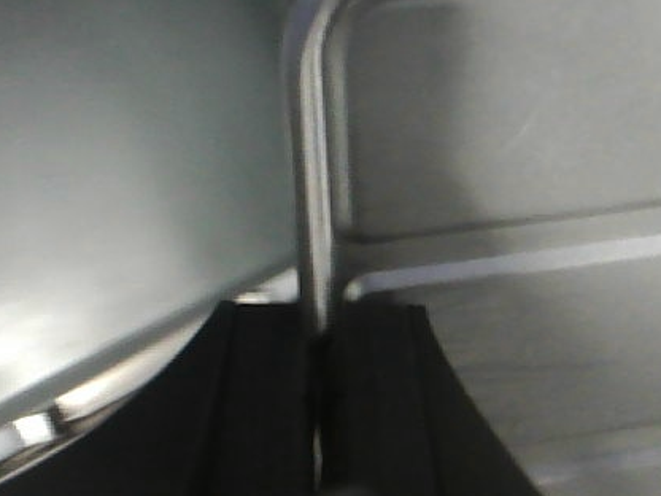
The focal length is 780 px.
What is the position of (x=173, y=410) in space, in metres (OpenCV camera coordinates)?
(-0.016, 0.017, 0.084)

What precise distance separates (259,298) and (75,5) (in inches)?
5.60

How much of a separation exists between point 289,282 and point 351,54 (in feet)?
0.668

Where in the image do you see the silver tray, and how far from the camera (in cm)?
(577, 162), 13.3 cm

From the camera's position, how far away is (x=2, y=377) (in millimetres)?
306

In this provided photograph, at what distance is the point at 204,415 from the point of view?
0.083m

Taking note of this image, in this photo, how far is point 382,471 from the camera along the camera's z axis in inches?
3.02

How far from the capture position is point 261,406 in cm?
8.9

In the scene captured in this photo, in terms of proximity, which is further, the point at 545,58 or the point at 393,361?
the point at 545,58

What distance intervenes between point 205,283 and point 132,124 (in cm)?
7.2

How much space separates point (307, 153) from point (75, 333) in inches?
8.90

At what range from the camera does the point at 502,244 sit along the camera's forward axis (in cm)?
13.4

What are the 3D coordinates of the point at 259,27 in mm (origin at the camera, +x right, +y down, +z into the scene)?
(-30, -93, 324)

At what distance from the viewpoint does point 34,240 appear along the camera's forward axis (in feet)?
1.071

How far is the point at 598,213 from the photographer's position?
138 mm

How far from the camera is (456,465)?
7.9 centimetres

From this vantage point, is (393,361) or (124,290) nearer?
(393,361)
